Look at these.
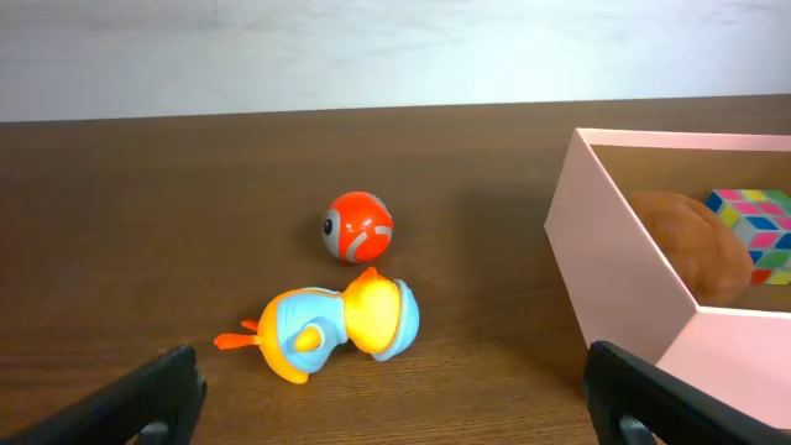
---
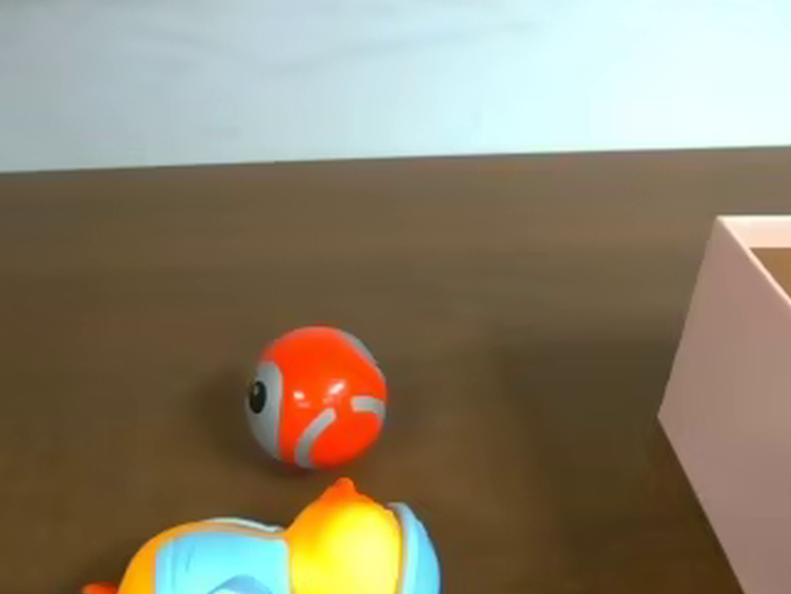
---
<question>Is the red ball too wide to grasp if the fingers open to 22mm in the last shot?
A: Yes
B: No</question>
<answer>A</answer>
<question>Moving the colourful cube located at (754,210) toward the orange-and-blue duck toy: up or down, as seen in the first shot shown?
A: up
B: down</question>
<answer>B</answer>
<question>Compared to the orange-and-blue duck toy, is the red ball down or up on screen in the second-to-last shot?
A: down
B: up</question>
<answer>B</answer>
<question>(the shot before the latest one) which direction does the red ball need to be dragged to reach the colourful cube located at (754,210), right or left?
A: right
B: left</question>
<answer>A</answer>
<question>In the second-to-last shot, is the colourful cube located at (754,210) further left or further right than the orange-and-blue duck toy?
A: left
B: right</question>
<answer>B</answer>
